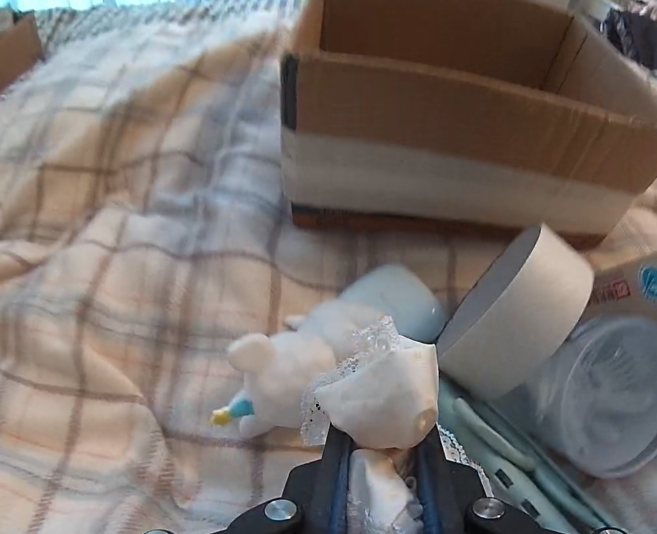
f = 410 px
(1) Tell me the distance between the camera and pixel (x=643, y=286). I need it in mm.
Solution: 133
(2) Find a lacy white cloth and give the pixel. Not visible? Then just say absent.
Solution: (x=388, y=387)
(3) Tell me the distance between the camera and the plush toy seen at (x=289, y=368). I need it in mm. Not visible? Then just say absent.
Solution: 147
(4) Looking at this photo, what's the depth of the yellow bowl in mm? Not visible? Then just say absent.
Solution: absent
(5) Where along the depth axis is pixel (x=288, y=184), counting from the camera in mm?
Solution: 210
